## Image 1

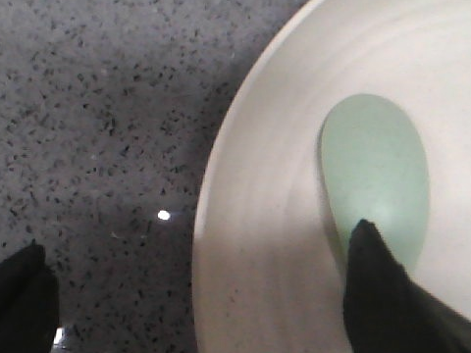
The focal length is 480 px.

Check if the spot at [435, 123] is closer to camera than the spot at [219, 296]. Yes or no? No.
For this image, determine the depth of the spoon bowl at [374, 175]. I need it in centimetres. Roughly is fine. 16
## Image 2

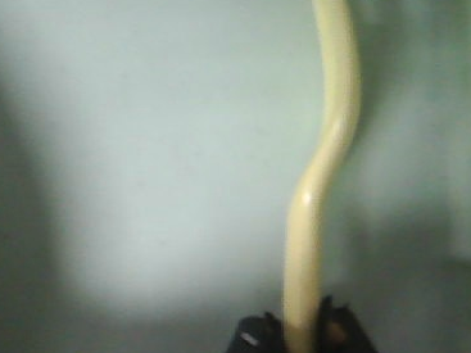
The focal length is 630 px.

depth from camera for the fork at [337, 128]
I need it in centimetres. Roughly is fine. 12
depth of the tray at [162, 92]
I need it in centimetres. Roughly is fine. 13
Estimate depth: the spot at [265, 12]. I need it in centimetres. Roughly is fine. 13
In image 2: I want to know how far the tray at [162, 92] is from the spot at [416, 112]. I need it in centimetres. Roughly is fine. 5
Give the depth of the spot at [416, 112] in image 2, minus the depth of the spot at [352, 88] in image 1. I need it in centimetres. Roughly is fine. -4
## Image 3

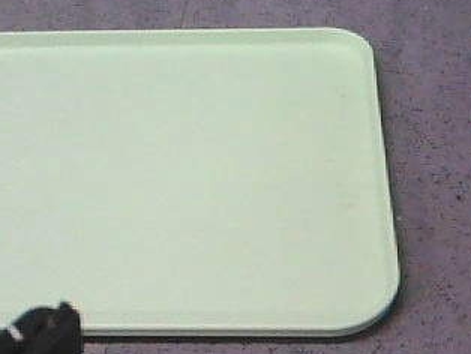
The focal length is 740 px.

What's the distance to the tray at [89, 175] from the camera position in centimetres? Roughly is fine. 44
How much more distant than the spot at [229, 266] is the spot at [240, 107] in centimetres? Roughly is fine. 10
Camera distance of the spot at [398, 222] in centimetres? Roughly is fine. 40
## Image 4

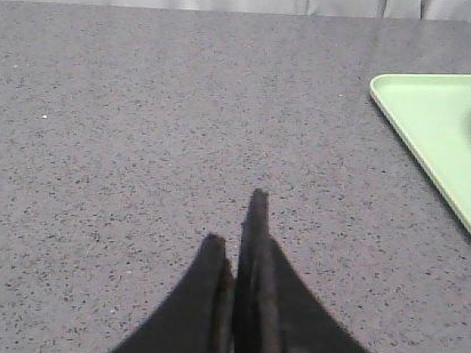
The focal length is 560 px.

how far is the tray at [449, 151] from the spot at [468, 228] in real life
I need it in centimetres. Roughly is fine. 11
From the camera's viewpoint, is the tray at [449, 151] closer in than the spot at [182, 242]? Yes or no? No.
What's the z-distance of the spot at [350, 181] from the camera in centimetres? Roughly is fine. 43
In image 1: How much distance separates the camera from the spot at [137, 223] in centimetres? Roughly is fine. 16
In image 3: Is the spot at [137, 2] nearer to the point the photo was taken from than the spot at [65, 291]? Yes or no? No.
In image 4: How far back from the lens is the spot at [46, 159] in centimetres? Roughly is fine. 43
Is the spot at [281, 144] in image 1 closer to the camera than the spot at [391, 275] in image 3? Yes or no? Yes.
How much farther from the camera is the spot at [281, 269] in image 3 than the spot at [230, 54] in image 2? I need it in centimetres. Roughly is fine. 24
